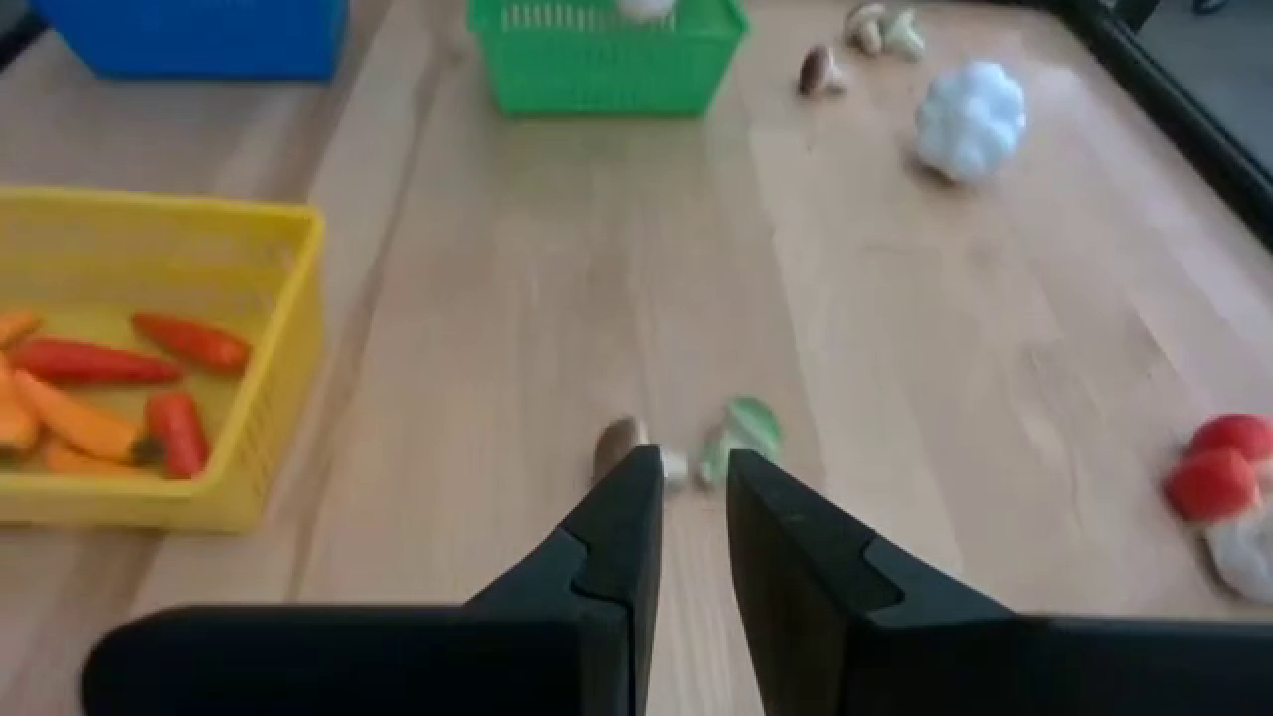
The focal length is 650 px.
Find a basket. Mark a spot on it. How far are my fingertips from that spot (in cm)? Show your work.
Where the fingertips would meet: pixel (701, 471), depth ≈ 10.9 cm
Basket: pixel (577, 60), depth ≈ 34.4 cm
Ahead = object depth - fingertip depth = 34.4 - 10.9 = 23.5 cm
Right of the fingertips ≈ -4.3 cm
Down from the fingertips ≈ -18.0 cm
Total distance = sqrt(ahead^2 + right^2 + down^2) = sqrt(23.5^2 + (-4.3)^2 + (-18.0)^2) = 29.9 cm
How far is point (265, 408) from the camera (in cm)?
20.2
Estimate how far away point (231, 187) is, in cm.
31.8
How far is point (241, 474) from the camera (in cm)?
19.4
